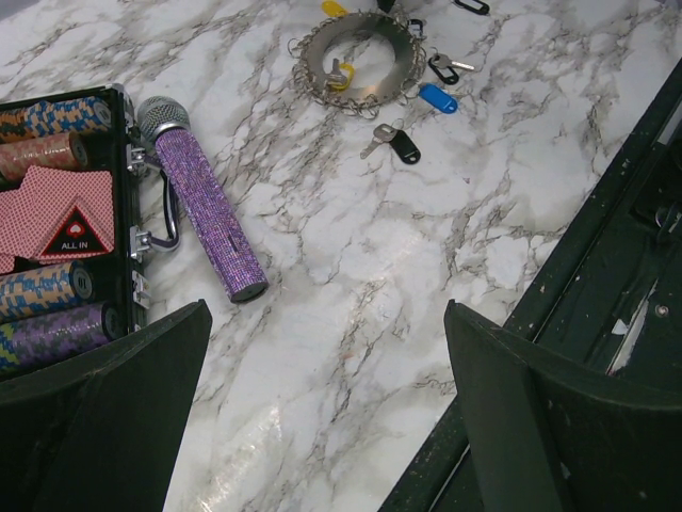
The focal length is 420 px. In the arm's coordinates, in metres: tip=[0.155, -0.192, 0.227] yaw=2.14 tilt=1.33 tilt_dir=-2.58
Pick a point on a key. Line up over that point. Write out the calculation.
Key: pixel (385, 132)
Spot straight below the gripper: (334, 400)
Gap right in the image ≈ 0.053 m
Gap up in the image ≈ 0.278 m
Image right, in the arm's axes = (cos(yaw), sin(yaw)) = (cos(2.14), sin(2.14)) = (-0.539, 0.842)
Image up, in the arm's axes = (-sin(yaw), cos(yaw)) = (-0.842, -0.539)
Move = gap right · image right + gap up · image up = 0.053 · (-0.539, 0.842) + 0.278 · (-0.842, -0.539) = (-0.263, -0.105) m
Goal = tip + move = (0.155, -0.192) + (-0.263, -0.105) = (-0.108, -0.297) m
Length of the move = √((-0.263)² + (-0.105)²) = 0.283 m
Lined up already (within 0.02 m)? 0.283 ≥ 0.02, so no
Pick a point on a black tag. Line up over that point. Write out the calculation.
Black tag: pixel (403, 146)
Spot straight below the gripper: (334, 400)
Gap right in the image ≈ 0.071 m
Gap up in the image ≈ 0.258 m
Image right, in the arm's axes = (cos(yaw), sin(yaw)) = (cos(2.14), sin(2.14)) = (-0.539, 0.842)
Image up, in the arm's axes = (-sin(yaw), cos(yaw)) = (-0.842, -0.539)
Move = gap right · image right + gap up · image up = 0.071 · (-0.539, 0.842) + 0.258 · (-0.842, -0.539) = (-0.256, -0.079) m
Goal = tip + move = (0.155, -0.192) + (-0.256, -0.079) = (-0.101, -0.271) m
Length of the move = √((-0.256)² + (-0.079)²) = 0.268 m
Lined up already (within 0.02 m)? 0.268 ≥ 0.02, so no
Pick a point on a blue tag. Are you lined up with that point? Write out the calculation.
Blue tag: pixel (432, 95)
Spot straight below the gripper: (334, 400)
Gap right in the image ≈ 0.110 m
Gap up in the image ≈ 0.331 m
Image right, in the arm's axes = (cos(yaw), sin(yaw)) = (cos(2.14), sin(2.14)) = (-0.539, 0.842)
Image up, in the arm's axes = (-sin(yaw), cos(yaw)) = (-0.842, -0.539)
Move = gap right · image right + gap up · image up = 0.110 · (-0.539, 0.842) + 0.331 · (-0.842, -0.539) = (-0.338, -0.086) m
Goal = tip + move = (0.155, -0.192) + (-0.338, -0.086) = (-0.183, -0.278) m
Length of the move = √((-0.338)² + (-0.086)²) = 0.349 m
Lined up (within 0.02 m)? 0.349 ≥ 0.02, so no
